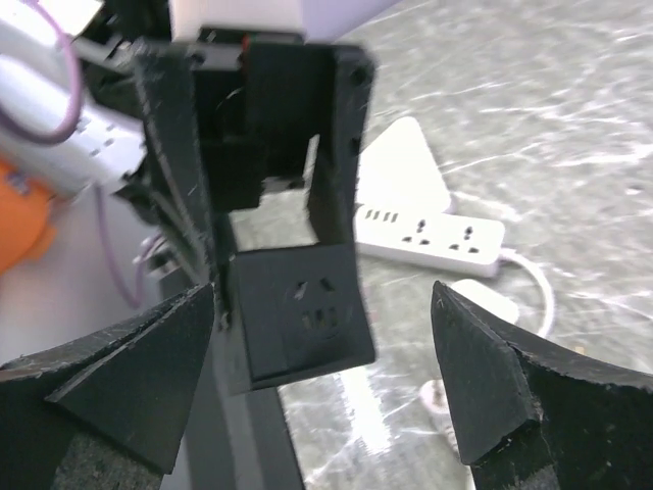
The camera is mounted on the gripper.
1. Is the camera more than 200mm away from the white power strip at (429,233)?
Yes.
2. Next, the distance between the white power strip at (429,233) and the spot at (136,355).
358mm or so.
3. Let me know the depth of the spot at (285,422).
Around 409mm.
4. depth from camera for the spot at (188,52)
The camera is 164mm from the spot at (188,52).
